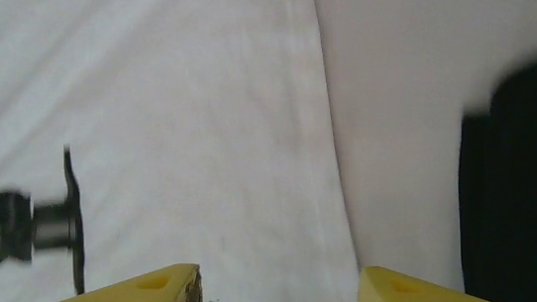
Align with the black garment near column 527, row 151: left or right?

Right

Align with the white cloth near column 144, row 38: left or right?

Left

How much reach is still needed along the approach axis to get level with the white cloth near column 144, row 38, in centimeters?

23.7 centimeters

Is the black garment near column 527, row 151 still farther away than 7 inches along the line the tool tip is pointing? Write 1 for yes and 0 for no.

0

